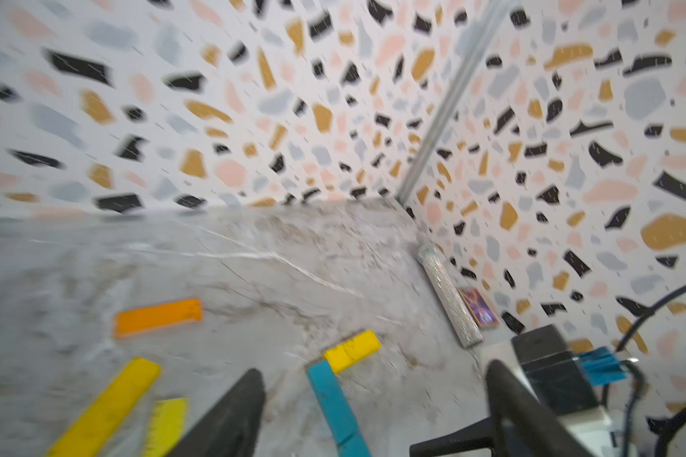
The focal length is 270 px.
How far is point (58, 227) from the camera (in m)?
0.37
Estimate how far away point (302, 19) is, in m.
0.41
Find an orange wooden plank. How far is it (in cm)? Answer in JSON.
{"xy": [136, 321], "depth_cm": 32.0}
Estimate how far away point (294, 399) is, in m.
0.33
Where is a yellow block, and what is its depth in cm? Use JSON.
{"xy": [144, 372], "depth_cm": 28.8}
